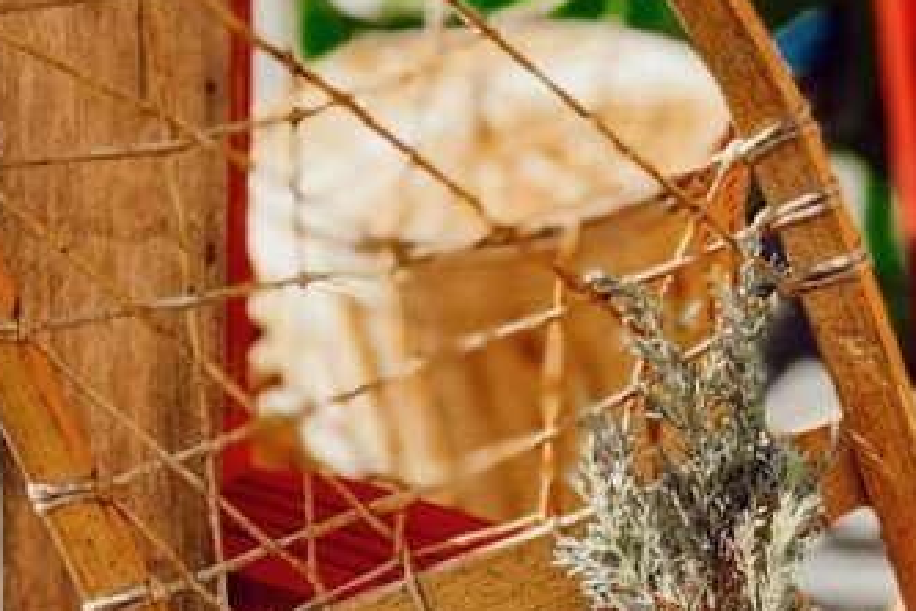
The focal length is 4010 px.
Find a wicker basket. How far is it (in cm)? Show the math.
Location: (488, 276)
Edges: (306, 455), (667, 45)
Span in the image = √((667 - 306)² + (455 - 45)²) = 546 px
Real span ≈ 32.1 cm
Depth = focal length × real span / span in the image = 4010 × 32.1 / 546 = 235.8 cm
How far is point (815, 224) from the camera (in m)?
1.222
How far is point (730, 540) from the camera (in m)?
1.186
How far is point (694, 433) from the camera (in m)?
1.178
